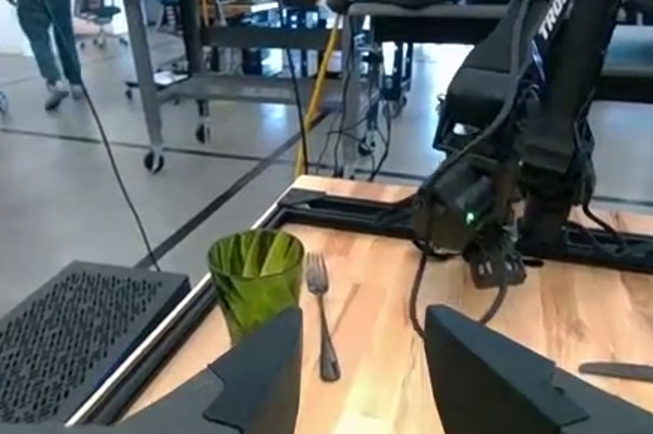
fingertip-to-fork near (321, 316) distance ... 17.5 inches.
